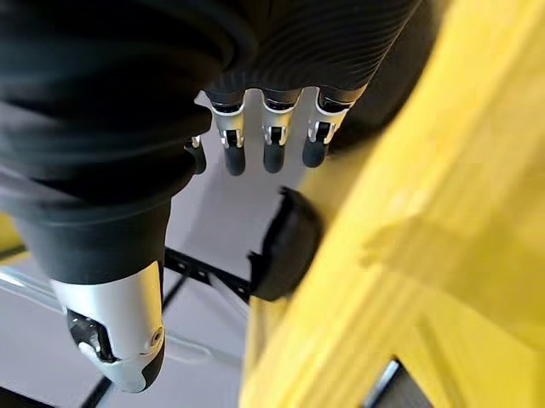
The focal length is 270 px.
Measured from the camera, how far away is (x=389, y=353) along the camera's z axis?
0.20 meters

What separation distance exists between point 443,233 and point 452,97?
0.09 m

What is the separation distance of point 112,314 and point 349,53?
0.295 feet

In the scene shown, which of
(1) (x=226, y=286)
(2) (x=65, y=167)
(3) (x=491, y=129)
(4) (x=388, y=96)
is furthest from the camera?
(1) (x=226, y=286)

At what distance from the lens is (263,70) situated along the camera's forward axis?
2.81 inches

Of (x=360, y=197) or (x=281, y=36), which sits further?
(x=360, y=197)

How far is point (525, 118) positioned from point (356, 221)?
0.12 metres

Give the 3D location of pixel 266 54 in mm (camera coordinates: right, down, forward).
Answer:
(2, -40, 66)

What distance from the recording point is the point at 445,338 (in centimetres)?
19.4

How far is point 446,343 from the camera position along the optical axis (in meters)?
0.19

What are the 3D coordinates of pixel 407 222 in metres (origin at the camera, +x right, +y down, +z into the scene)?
(0.094, 0.003, 0.172)

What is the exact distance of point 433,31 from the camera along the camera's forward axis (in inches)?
8.40

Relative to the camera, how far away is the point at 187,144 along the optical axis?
0.12 meters

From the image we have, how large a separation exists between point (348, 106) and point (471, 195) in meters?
0.11

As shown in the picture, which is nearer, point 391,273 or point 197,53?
point 197,53

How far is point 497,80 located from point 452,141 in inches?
1.41

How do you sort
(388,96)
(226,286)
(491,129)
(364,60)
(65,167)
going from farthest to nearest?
(226,286)
(388,96)
(491,129)
(364,60)
(65,167)

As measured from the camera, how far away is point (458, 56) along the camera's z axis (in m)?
0.17

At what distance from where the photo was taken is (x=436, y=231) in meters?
0.17

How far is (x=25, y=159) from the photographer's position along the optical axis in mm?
45

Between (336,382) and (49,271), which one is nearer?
(49,271)

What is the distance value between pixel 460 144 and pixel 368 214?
0.245ft

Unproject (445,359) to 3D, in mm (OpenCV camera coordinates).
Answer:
(135, 103, 195)
